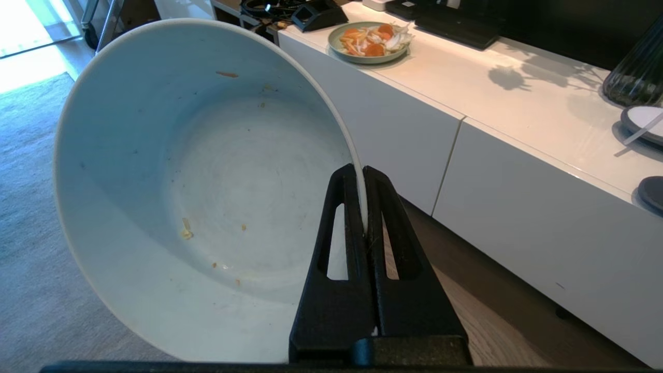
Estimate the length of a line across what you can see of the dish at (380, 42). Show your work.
Physical size ≈ 19.0 cm
Edge pixels: (329, 42), (409, 42)
Apparent size = 409 - 329 = 80 px
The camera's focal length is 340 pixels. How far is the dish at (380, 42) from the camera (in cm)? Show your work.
Distance = focal length * physical size / apparent size = 340 * 19.0 / 80 = 80.8 cm
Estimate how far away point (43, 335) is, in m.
0.772
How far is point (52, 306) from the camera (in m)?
0.818
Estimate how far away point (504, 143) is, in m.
0.580
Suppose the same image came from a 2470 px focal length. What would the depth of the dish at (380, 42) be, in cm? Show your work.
Distance = focal length * physical size / apparent size = 2470 * 19.0 / 80 = 586.6 cm
